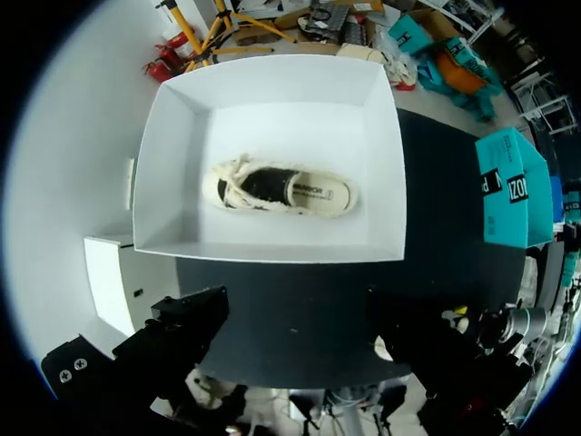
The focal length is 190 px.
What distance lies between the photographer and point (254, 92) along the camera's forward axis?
0.977 feet

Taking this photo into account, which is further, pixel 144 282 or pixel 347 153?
pixel 144 282

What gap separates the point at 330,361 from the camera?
0.348m

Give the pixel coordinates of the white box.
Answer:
(273,250)

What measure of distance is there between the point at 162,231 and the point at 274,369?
0.384 m

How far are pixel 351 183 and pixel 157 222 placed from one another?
34.4cm

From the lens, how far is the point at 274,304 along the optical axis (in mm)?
348

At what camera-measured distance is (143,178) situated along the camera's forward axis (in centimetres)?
22.8

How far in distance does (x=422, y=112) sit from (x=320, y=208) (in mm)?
1539

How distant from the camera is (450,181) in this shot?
33.7 cm

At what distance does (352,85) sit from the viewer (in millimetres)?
269

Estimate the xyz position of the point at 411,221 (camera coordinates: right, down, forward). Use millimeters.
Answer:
(235, -5, 341)

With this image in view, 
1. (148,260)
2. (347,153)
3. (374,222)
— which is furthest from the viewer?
(148,260)

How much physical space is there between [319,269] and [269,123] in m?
0.295

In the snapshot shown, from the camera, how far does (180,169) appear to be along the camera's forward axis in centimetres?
32.7

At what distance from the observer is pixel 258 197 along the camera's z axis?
289 millimetres

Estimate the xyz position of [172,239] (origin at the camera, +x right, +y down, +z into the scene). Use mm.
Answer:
(-240, 31, 317)

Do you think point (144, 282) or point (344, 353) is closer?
point (344, 353)
